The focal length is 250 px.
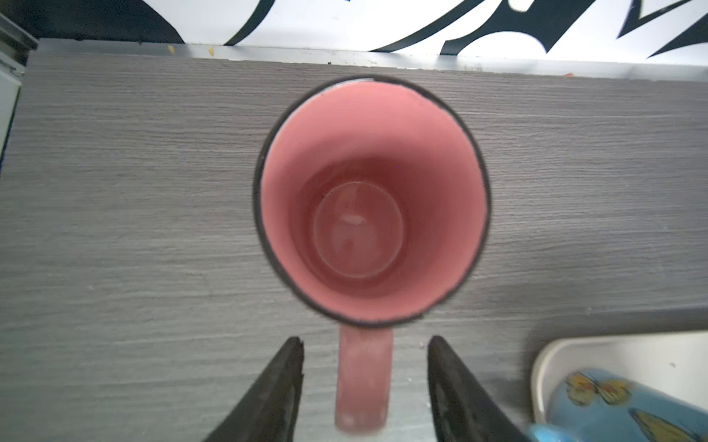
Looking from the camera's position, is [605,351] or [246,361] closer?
[246,361]

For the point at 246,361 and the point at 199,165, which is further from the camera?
the point at 199,165

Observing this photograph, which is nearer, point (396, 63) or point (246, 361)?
point (246, 361)

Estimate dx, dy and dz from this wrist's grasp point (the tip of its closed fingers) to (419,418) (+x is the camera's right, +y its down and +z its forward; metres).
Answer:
(0.043, 0.093, 0.090)

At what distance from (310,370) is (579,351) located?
21.4cm

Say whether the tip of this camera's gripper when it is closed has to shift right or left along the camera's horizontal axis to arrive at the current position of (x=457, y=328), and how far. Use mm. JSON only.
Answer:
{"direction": "right", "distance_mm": 76}

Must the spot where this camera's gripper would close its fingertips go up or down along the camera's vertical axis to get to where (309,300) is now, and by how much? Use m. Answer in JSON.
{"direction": "up", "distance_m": 0.024}

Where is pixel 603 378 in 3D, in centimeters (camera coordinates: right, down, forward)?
(17.5, 11.5, 18.1)

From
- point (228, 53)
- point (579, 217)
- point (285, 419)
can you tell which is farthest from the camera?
point (228, 53)

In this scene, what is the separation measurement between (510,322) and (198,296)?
246 millimetres

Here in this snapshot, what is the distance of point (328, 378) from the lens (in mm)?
183

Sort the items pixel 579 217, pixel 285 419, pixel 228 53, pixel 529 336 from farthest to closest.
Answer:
pixel 228 53
pixel 579 217
pixel 529 336
pixel 285 419

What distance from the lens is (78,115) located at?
204 millimetres

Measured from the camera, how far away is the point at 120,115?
20.7 centimetres

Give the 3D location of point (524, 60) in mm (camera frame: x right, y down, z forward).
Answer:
(180, -158, 276)

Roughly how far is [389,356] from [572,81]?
12.49 inches

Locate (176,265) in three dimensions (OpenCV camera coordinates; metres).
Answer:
(-0.143, 0.039, 0.189)

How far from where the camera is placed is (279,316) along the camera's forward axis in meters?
0.188

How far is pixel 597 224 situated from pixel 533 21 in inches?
7.52

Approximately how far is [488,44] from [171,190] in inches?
12.98

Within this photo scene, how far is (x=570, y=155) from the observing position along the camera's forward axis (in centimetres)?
23.8

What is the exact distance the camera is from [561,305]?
8.20 inches

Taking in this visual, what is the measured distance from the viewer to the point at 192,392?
0.573 ft

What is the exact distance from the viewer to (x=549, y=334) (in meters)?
0.204

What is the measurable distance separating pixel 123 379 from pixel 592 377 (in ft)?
1.109

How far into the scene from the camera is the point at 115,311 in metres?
0.179

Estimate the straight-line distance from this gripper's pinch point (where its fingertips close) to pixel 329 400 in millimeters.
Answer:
119
